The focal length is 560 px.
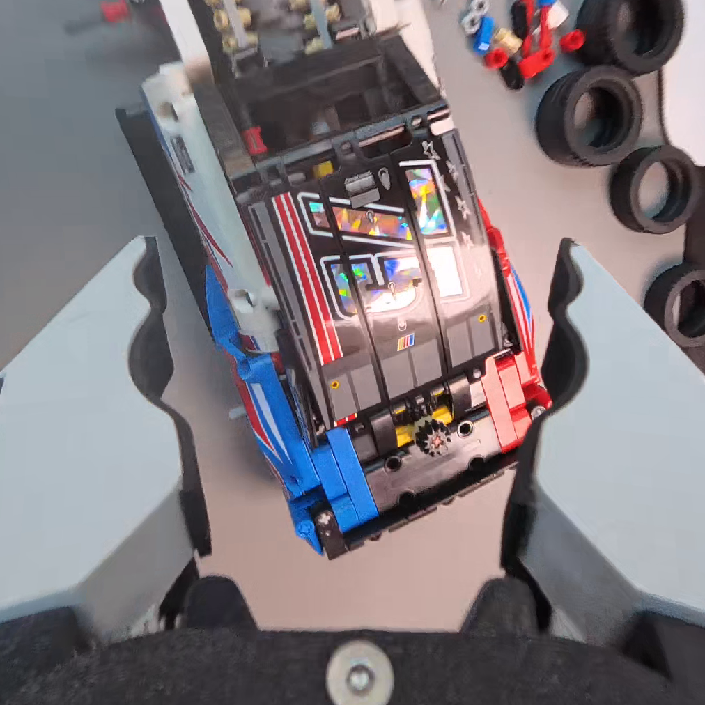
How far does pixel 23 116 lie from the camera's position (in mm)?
197

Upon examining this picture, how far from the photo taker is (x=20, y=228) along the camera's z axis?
20.8 cm

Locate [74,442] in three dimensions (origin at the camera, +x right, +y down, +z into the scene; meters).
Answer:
(-0.038, 0.012, 0.079)

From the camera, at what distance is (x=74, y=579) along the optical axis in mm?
65

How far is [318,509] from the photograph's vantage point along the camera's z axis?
0.223 metres

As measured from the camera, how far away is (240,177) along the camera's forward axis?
0.526 ft

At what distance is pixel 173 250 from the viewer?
0.224m

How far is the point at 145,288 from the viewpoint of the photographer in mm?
113

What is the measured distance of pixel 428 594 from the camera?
0.304m

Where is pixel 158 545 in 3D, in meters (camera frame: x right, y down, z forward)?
(-0.023, 0.022, 0.071)

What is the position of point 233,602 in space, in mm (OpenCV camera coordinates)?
(-12, 25, 62)

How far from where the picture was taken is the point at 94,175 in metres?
0.209
